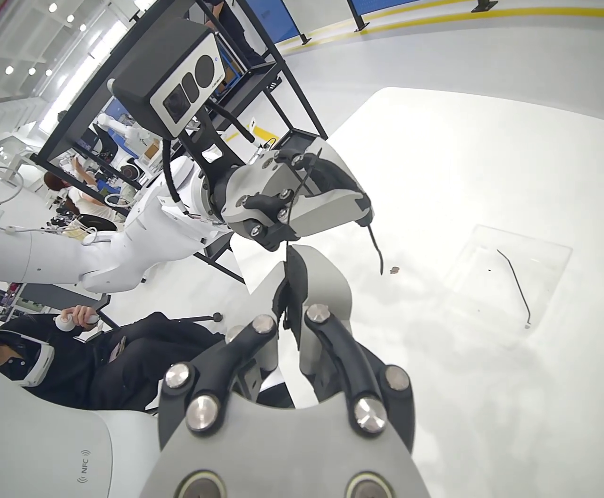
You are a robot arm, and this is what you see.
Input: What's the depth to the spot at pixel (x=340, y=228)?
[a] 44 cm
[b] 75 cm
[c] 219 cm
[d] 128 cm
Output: a
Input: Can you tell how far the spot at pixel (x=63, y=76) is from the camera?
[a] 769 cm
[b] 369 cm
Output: b
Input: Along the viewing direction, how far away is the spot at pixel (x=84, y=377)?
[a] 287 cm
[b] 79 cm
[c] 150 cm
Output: b
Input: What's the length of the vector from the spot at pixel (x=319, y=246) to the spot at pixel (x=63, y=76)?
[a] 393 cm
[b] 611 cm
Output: b
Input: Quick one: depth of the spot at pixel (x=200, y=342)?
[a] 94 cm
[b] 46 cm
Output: a
